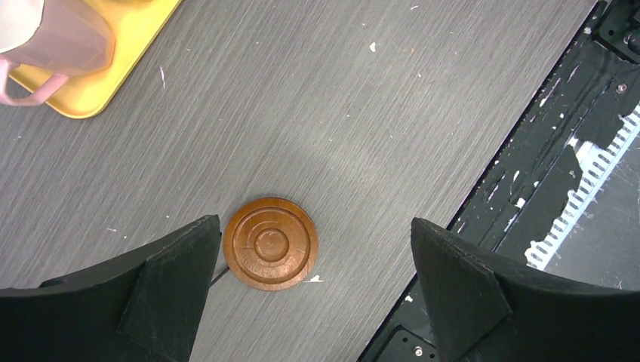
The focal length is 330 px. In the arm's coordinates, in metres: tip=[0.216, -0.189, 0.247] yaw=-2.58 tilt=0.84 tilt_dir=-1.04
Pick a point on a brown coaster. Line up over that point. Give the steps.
Brown coaster: pixel (269, 234)
Spot straight below the gripper: (312, 190)
Gap right in the image ≈ -0.049 m
Gap up in the image ≈ -0.050 m
Image right, in the arm's axes = (cos(yaw), sin(yaw)) = (cos(-2.58), sin(-2.58)) = (-0.846, -0.533)
Image up, in the arm's axes = (-sin(yaw), cos(yaw)) = (0.533, -0.846)
Move = gap right * image right + gap up * image up = -0.049 * (-0.846, -0.533) + (-0.050) * (0.533, -0.846) = (0.015, 0.068) m
Target = tip + move = (0.216, -0.189) + (0.015, 0.068) = (0.231, -0.121) m
Distance to move = sqrt(0.015^2 + 0.068^2) = 0.070 m
Lined up before moving (within 0.02 m)? 0.070 >= 0.02, so no
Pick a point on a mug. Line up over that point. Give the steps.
Mug: pixel (65, 45)
Spot straight below the gripper: (312, 190)
Gap right in the image ≈ -0.218 m
Gap up in the image ≈ 0.134 m
Image right, in the arm's axes = (cos(yaw), sin(yaw)) = (cos(-2.58), sin(-2.58)) = (-0.846, -0.533)
Image up, in the arm's axes = (-sin(yaw), cos(yaw)) = (0.533, -0.846)
Move = gap right * image right + gap up * image up = -0.218 * (-0.846, -0.533) + 0.134 * (0.533, -0.846) = (0.256, 0.003) m
Target = tip + move = (0.216, -0.189) + (0.256, 0.003) = (0.472, -0.186) m
Distance to move = sqrt(0.256^2 + 0.003^2) = 0.256 m
Lined up before moving (within 0.02 m)? 0.256 >= 0.02, so no
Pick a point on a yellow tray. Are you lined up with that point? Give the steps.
Yellow tray: pixel (136, 18)
Spot straight below the gripper: (312, 190)
Gap right in the image ≈ -0.195 m
Gap up in the image ≈ 0.192 m
Image right, in the arm's axes = (cos(yaw), sin(yaw)) = (cos(-2.58), sin(-2.58)) = (-0.846, -0.533)
Image up, in the arm's axes = (-sin(yaw), cos(yaw)) = (0.533, -0.846)
Move = gap right * image right + gap up * image up = -0.195 * (-0.846, -0.533) + 0.192 * (0.533, -0.846) = (0.267, -0.058) m
Target = tip + move = (0.216, -0.189) + (0.267, -0.058) = (0.483, -0.247) m
Distance to move = sqrt(0.267^2 + (-0.058)^2) = 0.273 m
Lined up (within 0.02 m)? 0.273 >= 0.02, so no
